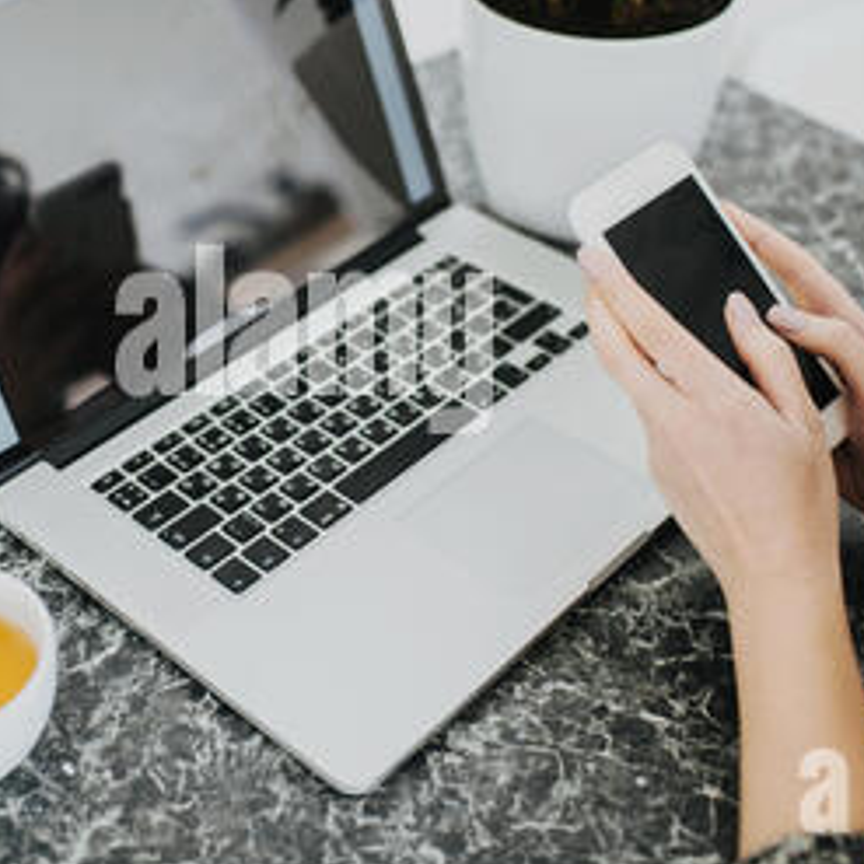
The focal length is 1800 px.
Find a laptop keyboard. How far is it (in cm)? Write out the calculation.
Pixel: (337, 421)
Endpoints: (148, 529), (543, 302)
Size in the image = sqrt((543 - 148)^2 + (529 - 302)^2) = 456 px
Actual size: about 21.0 cm
Distance from the camera = focal length * actual size / size in the image = 1800 * 21.0 / 456 = 82.9 cm
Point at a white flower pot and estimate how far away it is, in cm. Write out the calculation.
Pixel: (578, 106)
Endpoints: (473, 138), (729, 61)
Size in the image = sqrt((729 - 473)^2 + (138 - 61)^2) = 267 px
Actual size: about 13.3 cm
Distance from the camera = focal length * actual size / size in the image = 1800 * 13.3 / 267 = 89.7 cm
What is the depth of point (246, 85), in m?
0.869
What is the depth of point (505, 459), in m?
0.816
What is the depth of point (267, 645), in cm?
73.6
